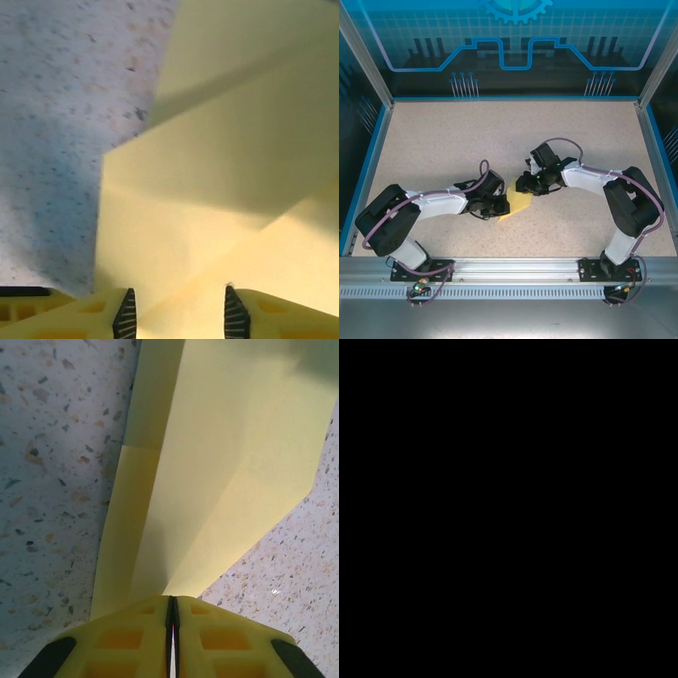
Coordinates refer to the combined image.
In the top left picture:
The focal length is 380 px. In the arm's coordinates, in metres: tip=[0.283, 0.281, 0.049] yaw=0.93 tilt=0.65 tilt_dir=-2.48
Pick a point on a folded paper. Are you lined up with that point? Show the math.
Folded paper: pixel (300, 182)
Spot straight below the gripper: (250, 244)
Offset right in the image ≈ 0.015 m
Offset up in the image ≈ 0.025 m
Image right, in the arm's axes = (cos(yaw), sin(yaw)) = (cos(0.93), sin(0.93)) = (0.598, 0.802)
Image up, in the arm's axes = (-sin(yaw), cos(yaw)) = (-0.802, 0.598)
Move = offset right × image right + offset up × image up = 0.015 × (0.598, 0.802) + 0.025 × (-0.802, 0.598) = (-0.011, 0.027) m
Goal = tip + move = (0.283, 0.281) + (-0.011, 0.027) = (0.272, 0.308) m
Distance to move = √((-0.011)² + 0.027²) = 0.029 m
Lined up (within 0.02 m)? 0.029 ≥ 0.02, so no
